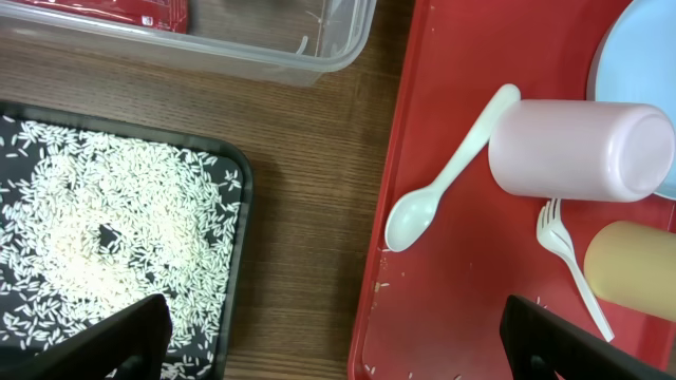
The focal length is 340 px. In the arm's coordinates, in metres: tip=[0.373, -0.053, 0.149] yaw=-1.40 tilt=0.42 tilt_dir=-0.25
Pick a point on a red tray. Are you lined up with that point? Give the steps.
Red tray: pixel (487, 43)
Going straight down, the gripper lands at: (298, 221)
Offset right in the image ≈ 0.146 m
Offset up in the image ≈ 0.137 m
Image right, in the arm's axes = (cos(yaw), sin(yaw)) = (cos(-1.40), sin(-1.40)) = (0.170, -0.985)
Image up, in the arm's axes = (-sin(yaw), cos(yaw)) = (0.985, 0.170)
Move = offset right * image right + offset up * image up = 0.146 * (0.170, -0.985) + 0.137 * (0.985, 0.170) = (0.160, -0.121) m
New position = tip + move = (0.373, -0.053) + (0.160, -0.121) = (0.533, -0.174) m
Distance to move = sqrt(0.160^2 + (-0.121)^2) = 0.201 m
Lined up (within 0.02 m)? 0.201 >= 0.02, so no
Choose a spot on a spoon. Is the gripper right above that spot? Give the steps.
Spoon: pixel (414, 210)
Going straight down, the gripper lands at: (298, 221)
Offset right in the image ≈ 0.087 m
Offset up in the image ≈ 0.007 m
Image right, in the arm's axes = (cos(yaw), sin(yaw)) = (cos(-1.40), sin(-1.40)) = (0.170, -0.985)
Image up, in the arm's axes = (-sin(yaw), cos(yaw)) = (0.985, 0.170)
Move = offset right * image right + offset up * image up = 0.087 * (0.170, -0.985) + 0.007 * (0.985, 0.170) = (0.022, -0.085) m
New position = tip + move = (0.373, -0.053) + (0.022, -0.085) = (0.395, -0.138) m
Distance to move = sqrt(0.022^2 + (-0.085)^2) = 0.088 m
Lined up (within 0.02 m)? 0.088 >= 0.02, so no
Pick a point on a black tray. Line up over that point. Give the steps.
Black tray: pixel (19, 111)
Going straight down, the gripper lands at: (298, 221)
Offset right in the image ≈ -0.173 m
Offset up in the image ≈ 0.073 m
Image right, in the arm's axes = (cos(yaw), sin(yaw)) = (cos(-1.40), sin(-1.40)) = (0.170, -0.985)
Image up, in the arm's axes = (-sin(yaw), cos(yaw)) = (0.985, 0.170)
Move = offset right * image right + offset up * image up = -0.173 * (0.170, -0.985) + 0.073 * (0.985, 0.170) = (0.042, 0.183) m
New position = tip + move = (0.373, -0.053) + (0.042, 0.183) = (0.415, 0.130) m
Distance to move = sqrt(0.042^2 + 0.183^2) = 0.188 m
Lined up already (within 0.02 m)? 0.188 >= 0.02, so no
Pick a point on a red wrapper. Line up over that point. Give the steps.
Red wrapper: pixel (170, 20)
Going straight down, the gripper lands at: (298, 221)
Offset right in the image ≈ -0.084 m
Offset up in the image ≈ 0.135 m
Image right, in the arm's axes = (cos(yaw), sin(yaw)) = (cos(-1.40), sin(-1.40)) = (0.170, -0.985)
Image up, in the arm's axes = (-sin(yaw), cos(yaw)) = (0.985, 0.170)
Move = offset right * image right + offset up * image up = -0.084 * (0.170, -0.985) + 0.135 * (0.985, 0.170) = (0.119, 0.106) m
New position = tip + move = (0.373, -0.053) + (0.119, 0.106) = (0.492, 0.053) m
Distance to move = sqrt(0.119^2 + 0.106^2) = 0.159 m
Lined up already (within 0.02 m)? 0.159 >= 0.02, so no
